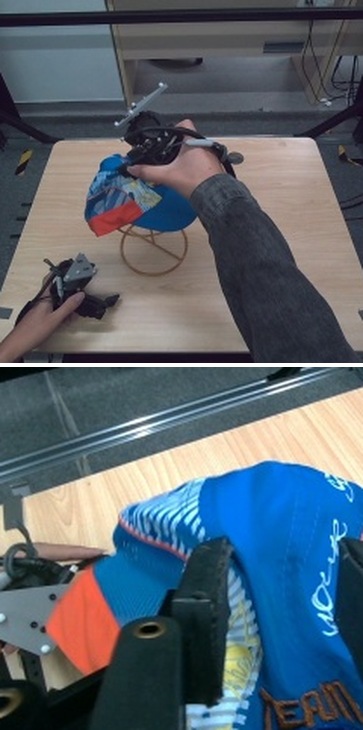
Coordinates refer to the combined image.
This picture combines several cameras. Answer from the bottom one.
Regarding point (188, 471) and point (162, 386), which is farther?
point (162, 386)

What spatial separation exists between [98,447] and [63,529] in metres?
0.931

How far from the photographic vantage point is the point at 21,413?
4.714 ft

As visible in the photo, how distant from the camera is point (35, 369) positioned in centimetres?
135.4

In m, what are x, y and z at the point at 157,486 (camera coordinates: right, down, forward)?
(-0.027, -0.076, 0.473)

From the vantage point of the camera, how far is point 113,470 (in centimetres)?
49.3

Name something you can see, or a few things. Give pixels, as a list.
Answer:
- cap [292, 562]

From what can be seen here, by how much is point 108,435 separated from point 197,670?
1.353 meters

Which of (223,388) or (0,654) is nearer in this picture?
(0,654)

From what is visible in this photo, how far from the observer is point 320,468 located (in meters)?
0.457

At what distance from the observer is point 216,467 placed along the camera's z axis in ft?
1.567

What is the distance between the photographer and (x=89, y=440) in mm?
1336

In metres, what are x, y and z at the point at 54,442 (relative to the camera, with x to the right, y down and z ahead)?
(-0.416, -0.357, 1.361)

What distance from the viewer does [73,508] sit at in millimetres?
471

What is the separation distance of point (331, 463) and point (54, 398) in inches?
49.57

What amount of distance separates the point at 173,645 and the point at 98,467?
1301 millimetres

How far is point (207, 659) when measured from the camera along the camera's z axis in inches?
2.97
